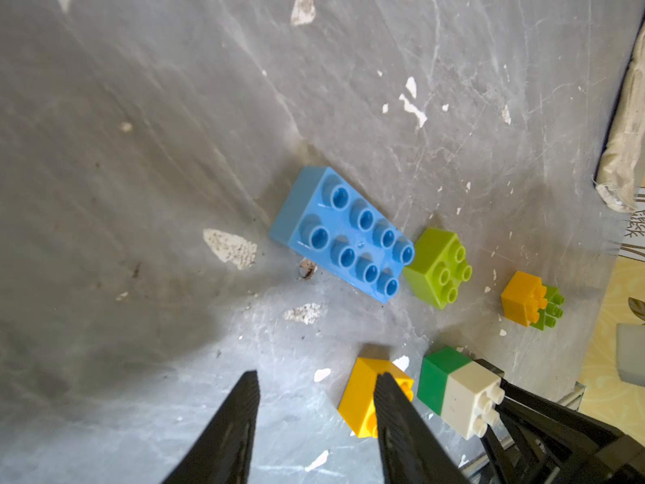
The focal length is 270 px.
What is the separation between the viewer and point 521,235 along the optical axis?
0.25m

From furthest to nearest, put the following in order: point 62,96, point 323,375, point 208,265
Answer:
point 323,375
point 208,265
point 62,96

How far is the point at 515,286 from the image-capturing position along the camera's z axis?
0.821 ft

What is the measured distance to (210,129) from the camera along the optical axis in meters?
0.09

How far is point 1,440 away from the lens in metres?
0.08

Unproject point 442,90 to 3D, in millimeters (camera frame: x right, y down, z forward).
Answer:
(67, -79, 152)

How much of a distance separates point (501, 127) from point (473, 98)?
4.2cm

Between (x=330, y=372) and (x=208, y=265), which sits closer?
(x=208, y=265)

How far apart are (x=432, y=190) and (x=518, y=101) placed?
10.7cm

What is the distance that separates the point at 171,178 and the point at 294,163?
0.05 m

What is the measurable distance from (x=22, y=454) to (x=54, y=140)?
9.0 centimetres

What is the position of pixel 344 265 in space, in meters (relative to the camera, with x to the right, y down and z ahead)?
(0.009, 0.009, 0.109)

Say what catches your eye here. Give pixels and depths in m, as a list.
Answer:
- yellow brick [357, 398]: 0.150 m
- lime brick [441, 266]: 0.150 m

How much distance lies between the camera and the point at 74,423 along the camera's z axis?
3.39 inches

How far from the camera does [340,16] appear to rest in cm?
10.9

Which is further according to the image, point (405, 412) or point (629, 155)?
point (629, 155)

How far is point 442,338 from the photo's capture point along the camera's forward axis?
0.21 m

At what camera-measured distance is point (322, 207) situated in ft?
0.33
